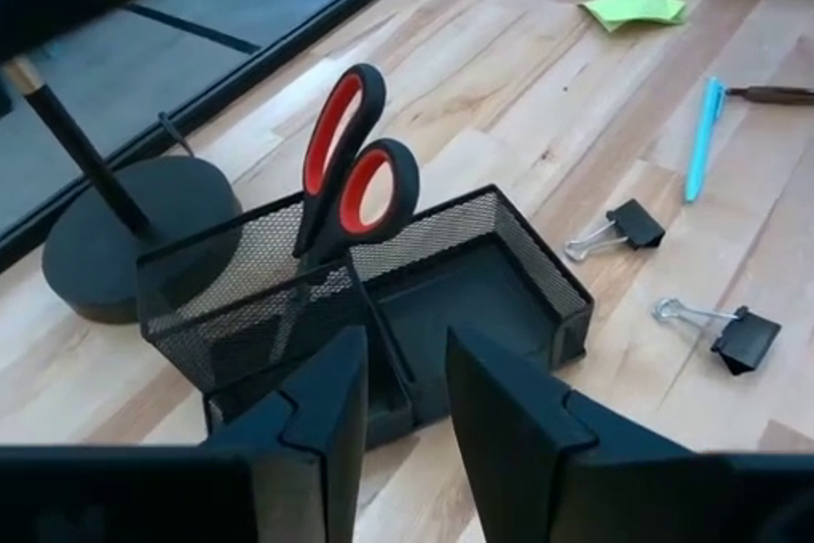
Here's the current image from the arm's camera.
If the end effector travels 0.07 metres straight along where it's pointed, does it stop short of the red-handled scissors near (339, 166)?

yes

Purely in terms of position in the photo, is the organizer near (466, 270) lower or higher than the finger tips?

higher

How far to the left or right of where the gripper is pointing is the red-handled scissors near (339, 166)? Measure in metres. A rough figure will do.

0.02 left

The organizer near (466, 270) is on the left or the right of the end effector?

right

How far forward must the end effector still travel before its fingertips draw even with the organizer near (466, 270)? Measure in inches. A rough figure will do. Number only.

9

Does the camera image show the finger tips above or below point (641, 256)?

below

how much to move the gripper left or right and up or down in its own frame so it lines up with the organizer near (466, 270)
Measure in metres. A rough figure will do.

0.06 right, 0.07 down

